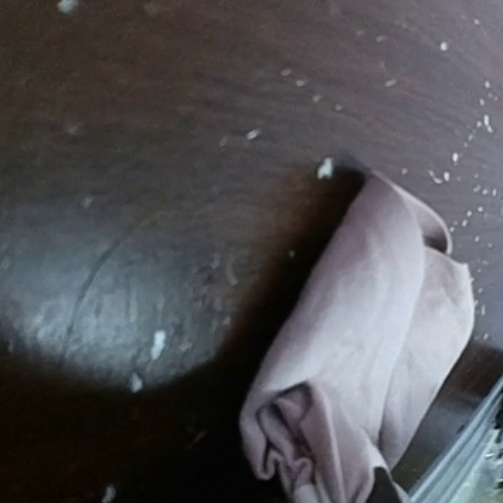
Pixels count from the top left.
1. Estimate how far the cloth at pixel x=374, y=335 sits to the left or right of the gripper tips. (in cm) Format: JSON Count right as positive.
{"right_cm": 1.1}
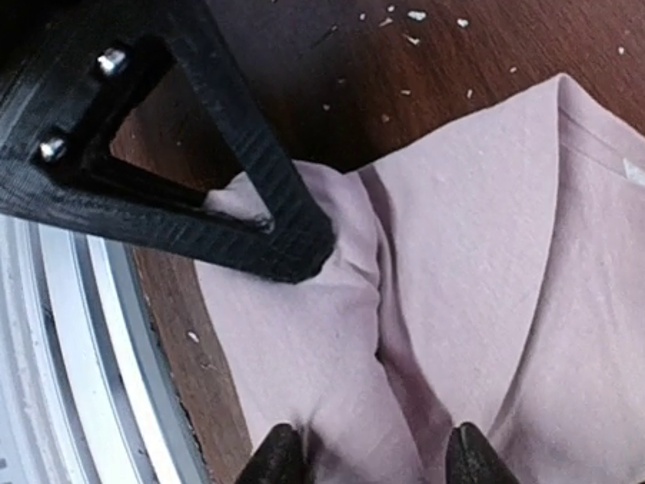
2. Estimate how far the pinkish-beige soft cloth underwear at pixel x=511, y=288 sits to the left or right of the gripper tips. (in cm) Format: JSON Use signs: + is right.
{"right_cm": 3.3}
